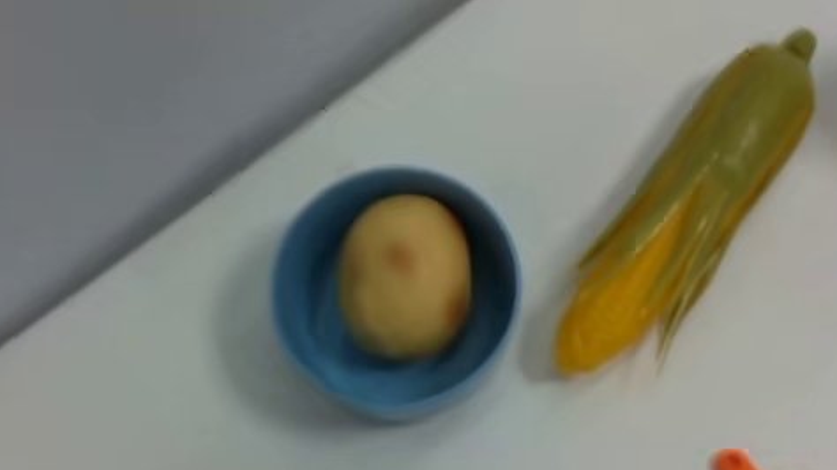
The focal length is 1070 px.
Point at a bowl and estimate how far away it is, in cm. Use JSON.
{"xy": [309, 340], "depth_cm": 50.2}
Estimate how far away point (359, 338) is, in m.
0.482
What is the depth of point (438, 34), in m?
0.576
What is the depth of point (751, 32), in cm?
55.3
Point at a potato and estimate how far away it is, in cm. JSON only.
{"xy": [405, 274], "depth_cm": 45.4}
